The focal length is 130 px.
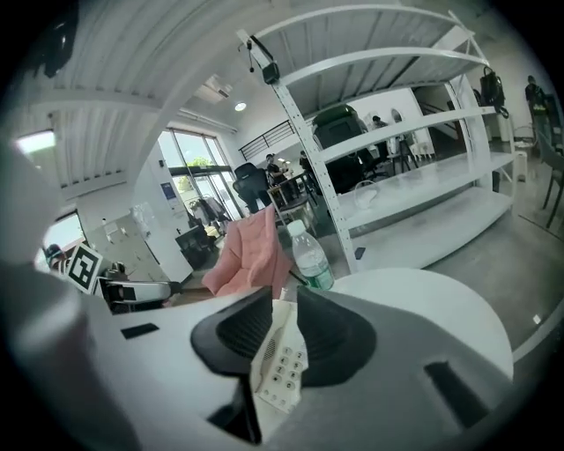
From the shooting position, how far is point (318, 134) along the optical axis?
2.375ft

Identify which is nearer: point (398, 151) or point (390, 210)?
point (390, 210)

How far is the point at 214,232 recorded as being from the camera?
406.4cm

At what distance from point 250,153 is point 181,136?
3694 millimetres

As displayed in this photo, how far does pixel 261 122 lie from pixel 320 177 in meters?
7.43

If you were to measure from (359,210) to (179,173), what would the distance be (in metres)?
4.92

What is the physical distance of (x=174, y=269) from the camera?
6.658 ft

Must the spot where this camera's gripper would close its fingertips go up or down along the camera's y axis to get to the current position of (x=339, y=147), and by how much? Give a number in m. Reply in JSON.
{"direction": "up", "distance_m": 0.390}

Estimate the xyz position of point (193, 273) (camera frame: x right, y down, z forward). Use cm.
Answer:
(-183.7, 109.9, 229.9)

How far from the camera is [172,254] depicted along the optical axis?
2108 mm

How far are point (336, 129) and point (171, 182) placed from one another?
407.8 centimetres

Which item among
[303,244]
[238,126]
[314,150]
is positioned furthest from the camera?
[238,126]

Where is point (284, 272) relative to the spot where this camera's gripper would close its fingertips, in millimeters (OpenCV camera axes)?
(15, 393, 967)

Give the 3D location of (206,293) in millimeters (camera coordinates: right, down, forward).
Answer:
(-1116, 1078, 1626)

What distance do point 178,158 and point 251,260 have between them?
15.735 ft

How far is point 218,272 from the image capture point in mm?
1081

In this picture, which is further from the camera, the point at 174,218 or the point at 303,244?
the point at 174,218

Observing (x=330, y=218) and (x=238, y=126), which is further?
(x=238, y=126)

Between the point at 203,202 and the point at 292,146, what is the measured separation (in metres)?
5.31

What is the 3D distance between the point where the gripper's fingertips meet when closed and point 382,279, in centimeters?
32.8

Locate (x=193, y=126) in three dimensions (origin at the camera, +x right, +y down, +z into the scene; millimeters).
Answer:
(-3682, -3843, 4135)

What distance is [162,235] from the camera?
2.09 metres

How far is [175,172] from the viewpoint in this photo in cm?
337.2

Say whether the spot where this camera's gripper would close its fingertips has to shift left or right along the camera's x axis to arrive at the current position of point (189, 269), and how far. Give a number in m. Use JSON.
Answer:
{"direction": "left", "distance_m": 1.925}

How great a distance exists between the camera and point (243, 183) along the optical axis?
1.80m

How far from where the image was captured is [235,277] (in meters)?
1.14

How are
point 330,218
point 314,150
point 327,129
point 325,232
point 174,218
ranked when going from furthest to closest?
point 174,218, point 330,218, point 325,232, point 327,129, point 314,150
